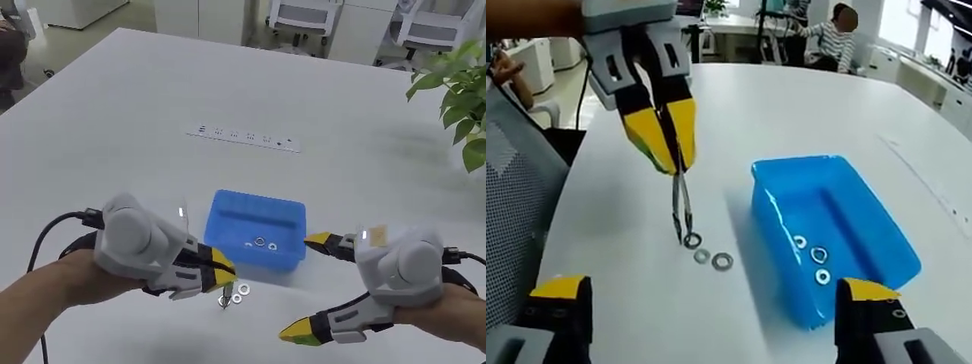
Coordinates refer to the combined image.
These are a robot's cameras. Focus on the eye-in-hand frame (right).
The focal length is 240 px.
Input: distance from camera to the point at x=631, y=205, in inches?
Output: 10.1 in from the camera.
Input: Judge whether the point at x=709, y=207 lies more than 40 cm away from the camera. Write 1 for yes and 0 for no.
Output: 0
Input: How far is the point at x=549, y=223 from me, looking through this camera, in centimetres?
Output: 24.5 cm.
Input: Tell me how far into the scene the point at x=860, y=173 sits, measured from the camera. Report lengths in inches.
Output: 13.4 in, roughly.
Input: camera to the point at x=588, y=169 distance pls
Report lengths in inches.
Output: Maybe 11.6 in.
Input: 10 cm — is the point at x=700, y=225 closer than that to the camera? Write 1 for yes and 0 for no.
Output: 0
